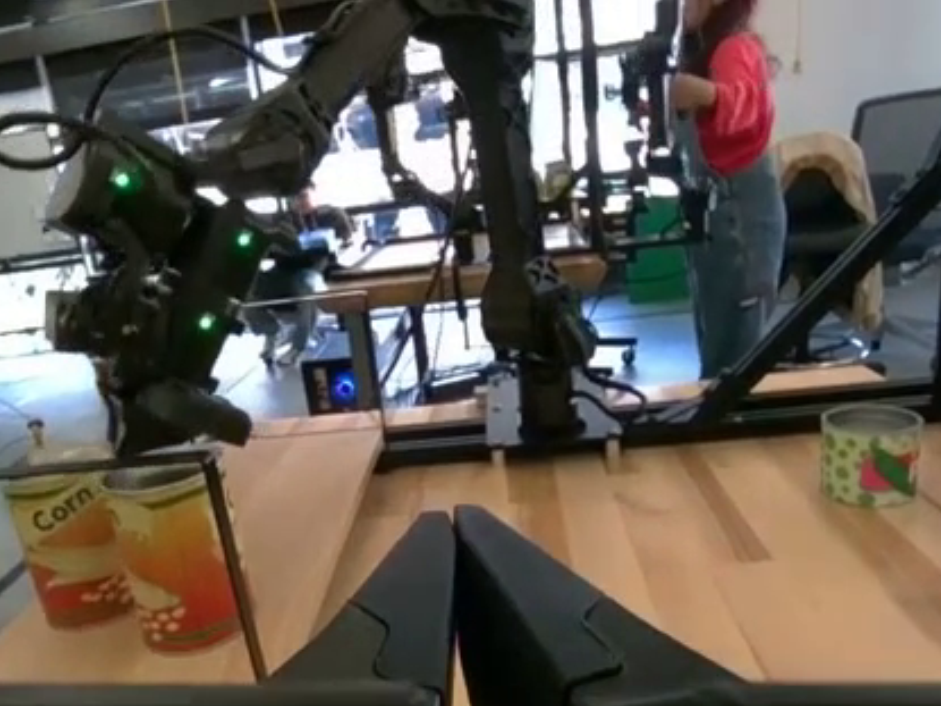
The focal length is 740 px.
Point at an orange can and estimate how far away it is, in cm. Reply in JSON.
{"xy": [157, 498], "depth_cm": 36.9}
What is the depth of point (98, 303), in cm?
43.5
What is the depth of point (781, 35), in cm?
353.5
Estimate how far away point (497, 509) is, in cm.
61.6
